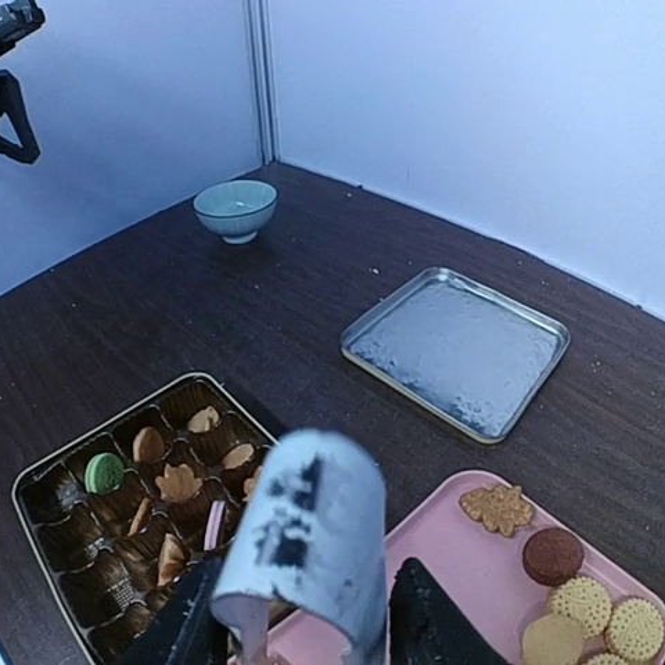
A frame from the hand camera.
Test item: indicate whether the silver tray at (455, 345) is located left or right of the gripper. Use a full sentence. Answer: Relative to my fingers, the silver tray at (455, 345) is on my right.
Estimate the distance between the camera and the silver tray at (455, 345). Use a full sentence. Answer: The silver tray at (455, 345) lies at roughly 44.9 centimeters from the camera.
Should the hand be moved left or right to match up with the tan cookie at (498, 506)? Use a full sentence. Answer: Relative to the gripper, the tan cookie at (498, 506) is on the right.
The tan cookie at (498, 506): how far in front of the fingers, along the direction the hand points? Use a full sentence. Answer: Counting only the direction the gripper points, the tan cookie at (498, 506) is ahead of the jaw tips by 16.6 centimeters.
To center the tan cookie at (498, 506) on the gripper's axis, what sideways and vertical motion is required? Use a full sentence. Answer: To center the tan cookie at (498, 506) on the tool axis, the gripper moves 14.1 centimeters right and 15.2 centimeters down.
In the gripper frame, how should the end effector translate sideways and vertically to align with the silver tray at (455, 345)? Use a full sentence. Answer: Aligning the claw with the silver tray at (455, 345) in the tool frame takes 15.0 centimeters right and 10.7 centimeters down.
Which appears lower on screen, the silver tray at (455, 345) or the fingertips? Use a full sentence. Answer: In the camera image, the fingertips appear lower than the silver tray at (455, 345).
